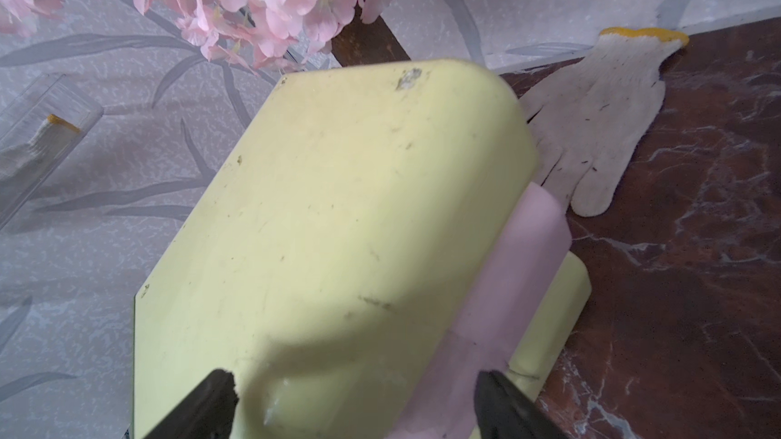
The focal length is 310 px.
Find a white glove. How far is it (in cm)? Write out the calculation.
Location: (592, 107)
Opposite edges: (544, 78), (645, 131)
Span in the image = √((645 − 544)² + (131 − 78)²) = 114 px
Physical span ≈ 12.2 cm
Depth = focal length × physical span / span in the image = 310 × 12.2 / 114 = 33.2 cm
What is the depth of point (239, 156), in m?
0.22
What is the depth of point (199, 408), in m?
0.08
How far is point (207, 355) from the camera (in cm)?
12.8
